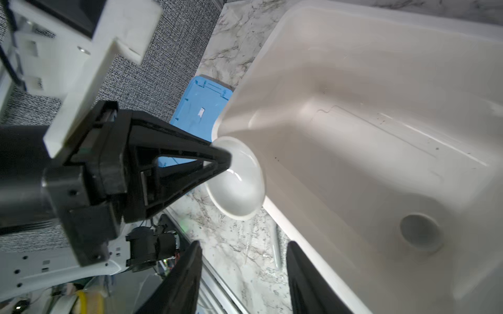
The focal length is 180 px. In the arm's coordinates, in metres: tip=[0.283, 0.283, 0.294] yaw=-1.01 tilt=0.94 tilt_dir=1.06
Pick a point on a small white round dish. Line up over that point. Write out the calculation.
Small white round dish: at (236, 189)
Spot straight below the gripper: (301, 231)
Error right in the image: about -0.033 m
Error up in the image: about 0.037 m
Image right, in the arm's axes = (cos(yaw), sin(yaw)) = (cos(-1.01), sin(-1.01)) = (0.532, -0.847)
Image up, in the arm's axes = (-sin(yaw), cos(yaw)) = (0.847, 0.532)
Move = error right * image right + error up * image up = -0.033 * (0.532, -0.847) + 0.037 * (0.847, 0.532) = (0.014, 0.048) m
New position = tip + move = (0.283, 0.283) + (0.014, 0.048) = (0.297, 0.331) m
Length of the move = sqrt(0.014^2 + 0.048^2) = 0.050 m
Lined up before moving (within 0.02 m)? 0.050 >= 0.02, so no
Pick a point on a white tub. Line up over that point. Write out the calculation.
White tub: at (364, 109)
Spot straight below the gripper: (301, 231)
Error right in the image: about 0.093 m
Error up in the image: about 0.188 m
Image right, in the arm's axes = (cos(yaw), sin(yaw)) = (cos(-1.01), sin(-1.01)) = (0.532, -0.847)
Image up, in the arm's axes = (-sin(yaw), cos(yaw)) = (0.847, 0.532)
Move = error right * image right + error up * image up = 0.093 * (0.532, -0.847) + 0.188 * (0.847, 0.532) = (0.209, 0.021) m
New position = tip + move = (0.283, 0.283) + (0.209, 0.021) = (0.492, 0.304) m
Length of the move = sqrt(0.209^2 + 0.021^2) = 0.210 m
Lined up before moving (within 0.02 m)? 0.210 >= 0.02, so no
